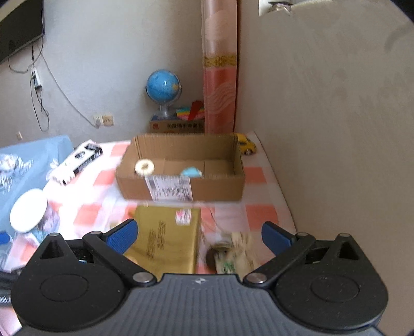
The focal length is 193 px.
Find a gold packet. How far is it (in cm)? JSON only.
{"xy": [166, 240], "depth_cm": 22.5}
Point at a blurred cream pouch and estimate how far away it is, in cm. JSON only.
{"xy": [233, 252], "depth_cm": 23.5}
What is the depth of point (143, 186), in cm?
32.4
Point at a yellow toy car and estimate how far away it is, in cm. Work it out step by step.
Pixel: (246, 146)
Endpoints: (243, 134), (250, 154)
Span in pixels = √((250 - 243)² + (154 - 134)²) = 21 px
Actual span ≈ 5.4 cm
Distance from the camera = focal length × actual span / span in pixels = 193 × 5.4 / 21 = 49.6 cm
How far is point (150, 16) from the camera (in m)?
0.838
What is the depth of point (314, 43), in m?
0.197
